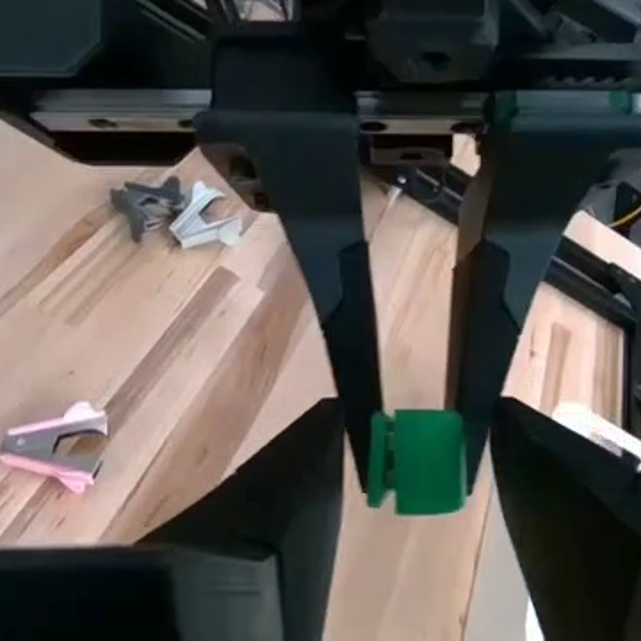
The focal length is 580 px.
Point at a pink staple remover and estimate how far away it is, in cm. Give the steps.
Position in the image: (32, 438)
Endpoints: (43, 475), (69, 409)
Span in the image = √((69 - 43)² + (475 - 409)²) = 71 px
Physical span ≈ 3.9 cm
Depth = focal length · physical span / span in the image = 580 · 3.9 / 71 = 31.9 cm
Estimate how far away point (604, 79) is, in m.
0.113
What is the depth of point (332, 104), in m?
0.105
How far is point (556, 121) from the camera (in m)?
0.101
